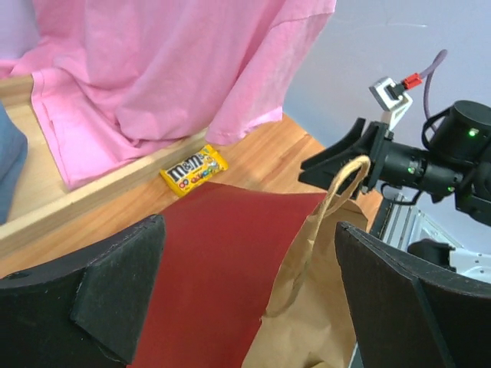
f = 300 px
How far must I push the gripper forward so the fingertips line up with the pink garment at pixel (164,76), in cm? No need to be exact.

about 32 cm

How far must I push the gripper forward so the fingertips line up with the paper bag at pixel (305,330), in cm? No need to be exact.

about 2 cm

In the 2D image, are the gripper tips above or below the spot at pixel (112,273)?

above

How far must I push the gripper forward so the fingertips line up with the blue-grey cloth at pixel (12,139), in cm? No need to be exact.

about 20 cm

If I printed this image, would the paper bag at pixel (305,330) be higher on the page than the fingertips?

no

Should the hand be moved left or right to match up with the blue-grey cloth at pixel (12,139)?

left

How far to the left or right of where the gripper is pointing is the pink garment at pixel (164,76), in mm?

131 mm left

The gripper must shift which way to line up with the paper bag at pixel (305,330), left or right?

right

